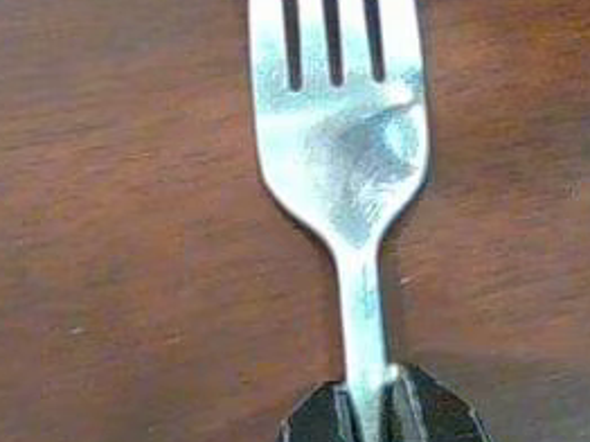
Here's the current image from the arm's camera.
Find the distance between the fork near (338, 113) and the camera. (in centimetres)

About 12.0 cm

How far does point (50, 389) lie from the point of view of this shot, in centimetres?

About 11.3 cm

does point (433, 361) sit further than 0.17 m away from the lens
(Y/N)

N

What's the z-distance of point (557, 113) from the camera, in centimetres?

About 12.0 cm

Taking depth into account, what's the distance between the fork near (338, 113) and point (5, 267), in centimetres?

About 4.8 cm

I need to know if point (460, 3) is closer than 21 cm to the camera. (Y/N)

Y

